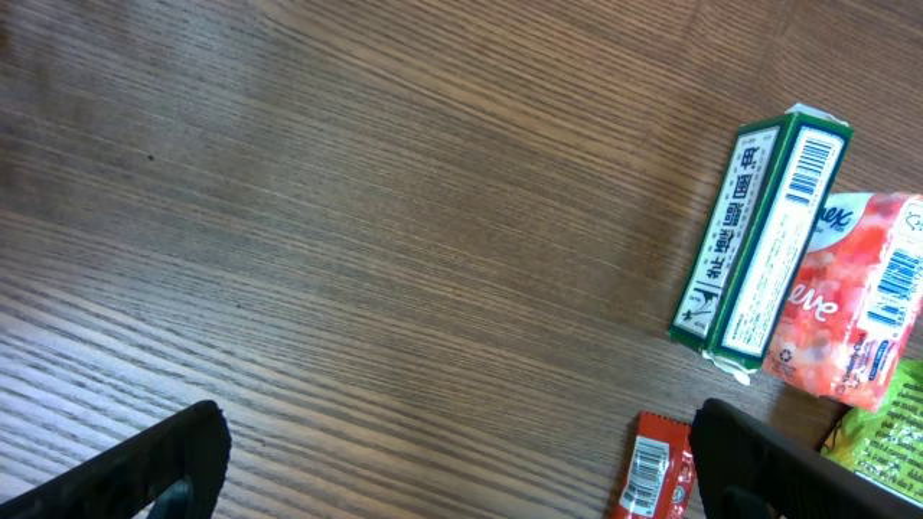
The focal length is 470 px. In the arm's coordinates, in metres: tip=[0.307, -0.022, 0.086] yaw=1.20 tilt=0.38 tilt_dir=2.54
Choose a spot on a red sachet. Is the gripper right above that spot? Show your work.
Red sachet: pixel (661, 470)
Going straight down, the gripper lands at: (437, 321)
Error right in the image ≈ 0.098 m
Error up in the image ≈ -0.066 m
Image right, in the arm's axes = (cos(yaw), sin(yaw)) = (cos(1.20), sin(1.20)) = (0.362, 0.932)
Image up, in the arm's axes = (-sin(yaw), cos(yaw)) = (-0.932, 0.362)
Move = error right × image right + error up × image up = 0.098 × (0.362, 0.932) + (-0.066) × (-0.932, 0.362) = (0.097, 0.067) m
Target = tip + move = (0.307, -0.022) + (0.097, 0.067) = (0.404, 0.045) m
Distance to move = √(0.097² + 0.067²) = 0.118 m
Lined up (within 0.02 m)? 0.118 ≥ 0.02, so no
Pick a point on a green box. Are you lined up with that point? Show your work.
Green box: pixel (789, 146)
Going straight down, the gripper lands at: (437, 321)
Error right in the image ≈ 0.124 m
Error up in the image ≈ 0.070 m
Image right, in the arm's axes = (cos(yaw), sin(yaw)) = (cos(1.20), sin(1.20)) = (0.362, 0.932)
Image up, in the arm's axes = (-sin(yaw), cos(yaw)) = (-0.932, 0.362)
Move = error right × image right + error up × image up = 0.124 × (0.362, 0.932) + 0.070 × (-0.932, 0.362) = (-0.020, 0.141) m
Target = tip + move = (0.307, -0.022) + (-0.020, 0.141) = (0.287, 0.119) m
Distance to move = √((-0.020)² + 0.141²) = 0.142 m
Lined up (within 0.02 m)? 0.142 ≥ 0.02, so no
